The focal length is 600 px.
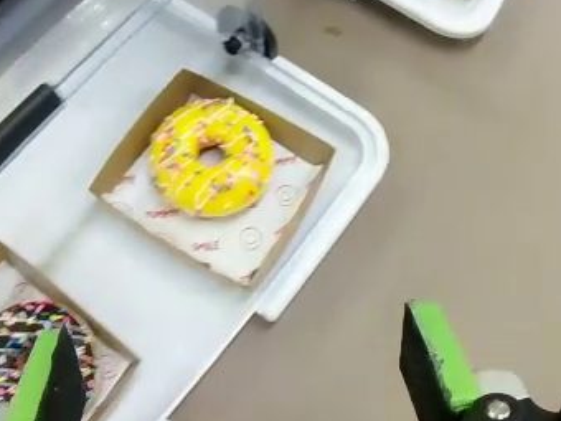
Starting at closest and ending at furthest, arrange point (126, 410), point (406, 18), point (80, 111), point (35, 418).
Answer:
1. point (35, 418)
2. point (126, 410)
3. point (80, 111)
4. point (406, 18)

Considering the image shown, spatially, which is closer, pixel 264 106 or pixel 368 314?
pixel 368 314

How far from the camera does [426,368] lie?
0.411 ft

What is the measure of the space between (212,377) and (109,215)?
147mm

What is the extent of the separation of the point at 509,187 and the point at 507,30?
0.167 metres

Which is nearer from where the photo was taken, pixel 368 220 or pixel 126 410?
pixel 126 410

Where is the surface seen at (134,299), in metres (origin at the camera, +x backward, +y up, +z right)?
(-0.429, -0.067, -0.106)

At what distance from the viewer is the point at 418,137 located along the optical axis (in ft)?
1.626

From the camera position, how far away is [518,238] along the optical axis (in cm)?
47.2

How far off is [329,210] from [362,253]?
1.84 inches

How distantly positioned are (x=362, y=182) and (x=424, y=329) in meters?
0.323

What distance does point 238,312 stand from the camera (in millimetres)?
421

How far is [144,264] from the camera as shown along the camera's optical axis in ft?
1.442

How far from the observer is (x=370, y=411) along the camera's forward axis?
420 mm

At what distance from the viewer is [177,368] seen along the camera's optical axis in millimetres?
411

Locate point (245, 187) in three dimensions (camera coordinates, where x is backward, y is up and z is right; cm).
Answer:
(-43.2, 1.7, -2.6)

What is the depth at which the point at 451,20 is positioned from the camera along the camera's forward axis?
50.8 centimetres

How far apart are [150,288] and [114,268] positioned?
32mm

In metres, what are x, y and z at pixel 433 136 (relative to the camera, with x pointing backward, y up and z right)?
(-0.497, 0.061, 0.131)

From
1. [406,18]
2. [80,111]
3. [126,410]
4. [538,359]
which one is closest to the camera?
[126,410]

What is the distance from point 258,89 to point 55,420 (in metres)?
0.404

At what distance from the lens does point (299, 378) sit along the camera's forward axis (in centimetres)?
42.5
